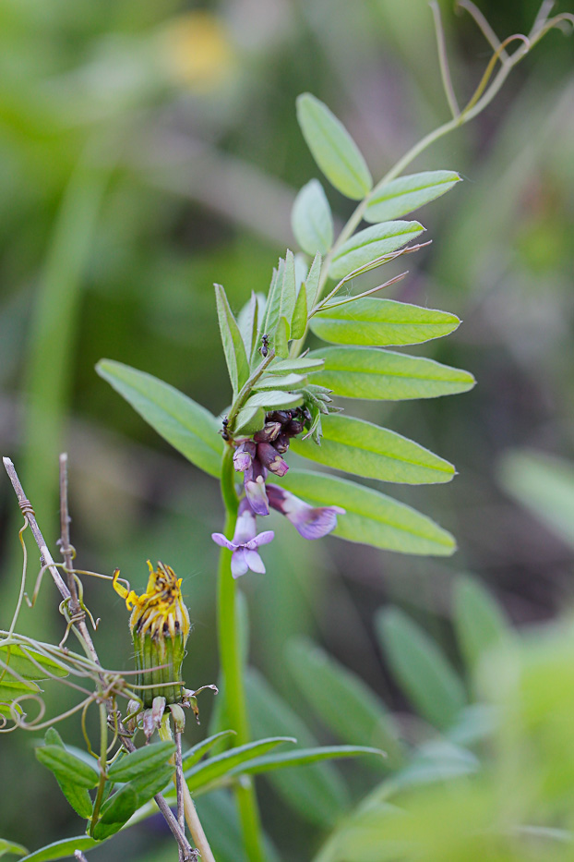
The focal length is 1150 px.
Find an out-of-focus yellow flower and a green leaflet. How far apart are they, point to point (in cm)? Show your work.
Out-of-focus yellow flower: pixel (157, 634), depth ≈ 16.0 cm
Green leaflet: pixel (371, 515), depth ≈ 18.7 cm
Offset in the image plane ≈ 3.5 cm
Depth offset = 18.7 − 16.0 = 2.7 cm
Distance = √(offset in the image plane² + depth offset²) = √(3.5² + 2.7²) = 4.4 cm
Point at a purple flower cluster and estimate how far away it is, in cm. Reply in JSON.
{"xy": [270, 494], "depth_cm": 17.4}
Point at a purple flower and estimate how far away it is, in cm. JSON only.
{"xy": [304, 513], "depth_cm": 17.1}
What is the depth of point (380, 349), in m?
0.18
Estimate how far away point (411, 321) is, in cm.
17.2
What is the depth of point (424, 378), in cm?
17.7
